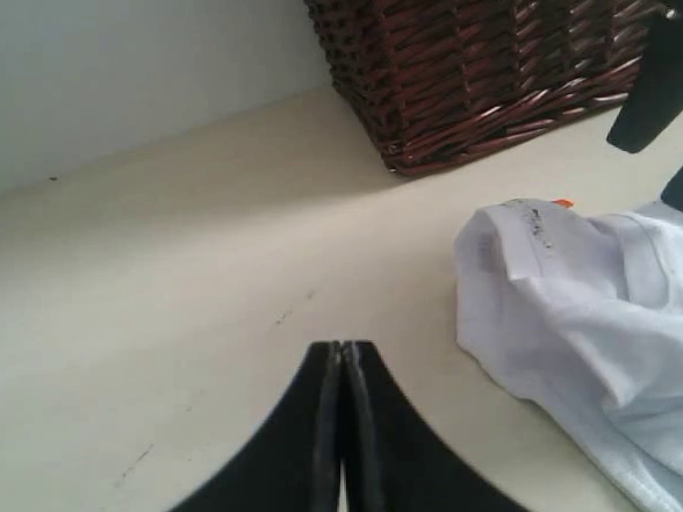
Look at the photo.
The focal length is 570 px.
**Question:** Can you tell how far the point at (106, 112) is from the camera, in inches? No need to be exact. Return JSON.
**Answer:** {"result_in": 24}

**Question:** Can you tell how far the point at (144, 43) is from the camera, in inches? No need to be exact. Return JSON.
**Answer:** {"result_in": 23}

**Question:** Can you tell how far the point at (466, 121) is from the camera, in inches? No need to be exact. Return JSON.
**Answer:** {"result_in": 17}

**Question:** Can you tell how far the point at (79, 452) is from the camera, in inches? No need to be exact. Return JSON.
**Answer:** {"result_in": 14}

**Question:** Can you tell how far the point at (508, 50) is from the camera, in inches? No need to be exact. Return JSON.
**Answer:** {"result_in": 16}

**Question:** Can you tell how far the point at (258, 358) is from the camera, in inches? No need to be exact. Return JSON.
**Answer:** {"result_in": 14}

